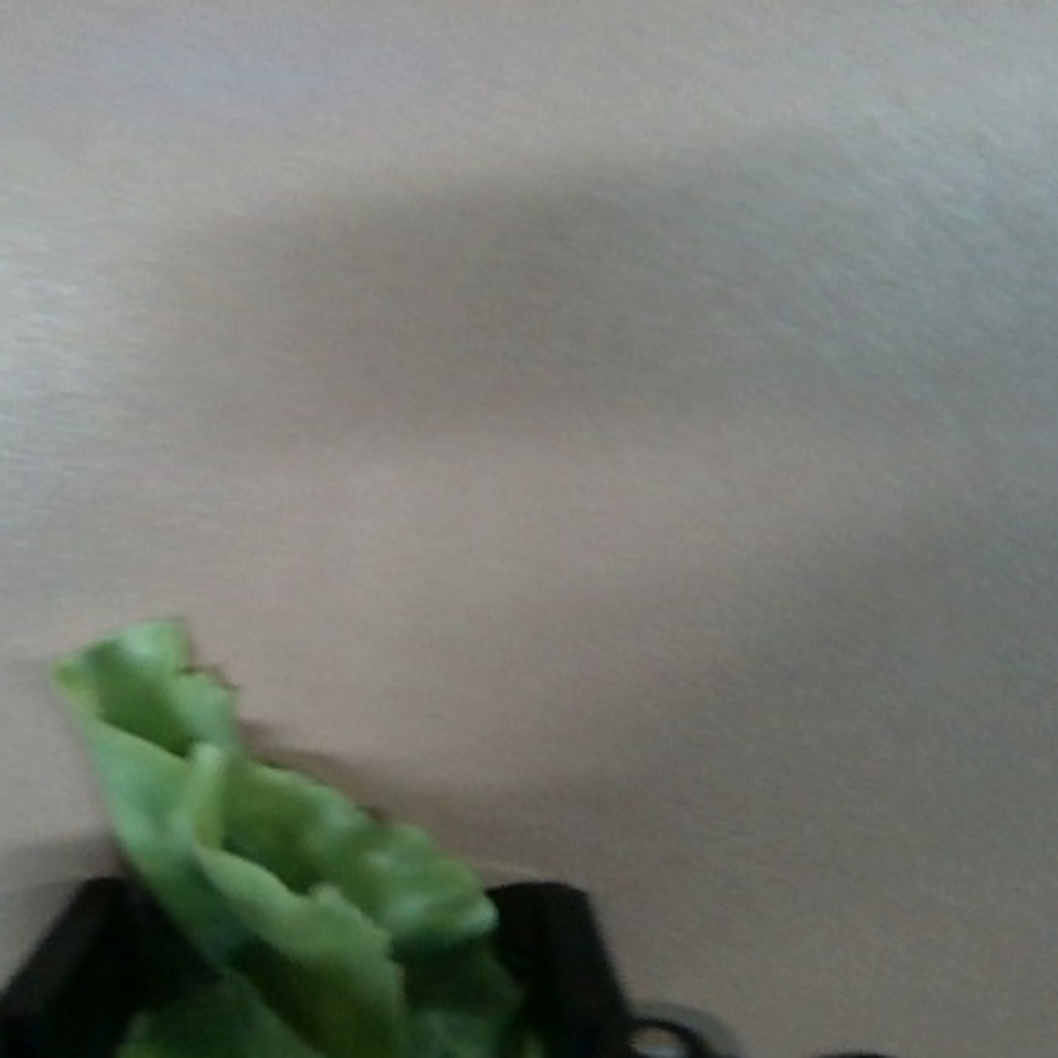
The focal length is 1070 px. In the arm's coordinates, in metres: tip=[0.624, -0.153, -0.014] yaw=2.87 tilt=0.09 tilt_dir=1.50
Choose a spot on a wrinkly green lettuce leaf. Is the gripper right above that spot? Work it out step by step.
Wrinkly green lettuce leaf: at (271, 951)
Spot straight below the gripper: (335, 969)
Error right in the picture ~ -0.005 m
Error up in the picture ~ 0.021 m
Picture right, in the arm's axes = (cos(yaw), sin(yaw)) = (cos(2.87), sin(2.87)) = (-0.963, 0.268)
Picture up, in the arm's axes = (-sin(yaw), cos(yaw)) = (-0.268, -0.963)
Move = error right * picture right + error up * picture up = -0.005 * (-0.963, 0.268) + 0.021 * (-0.268, -0.963) = (-0.001, -0.022) m
Target = tip + move = (0.624, -0.153) + (-0.001, -0.022) = (0.623, -0.175) m
Length of the move = sqrt((-0.001)**2 + (-0.022)**2) = 0.022 m
Lined up (within 0.02 m)? 0.022 >= 0.02, so no
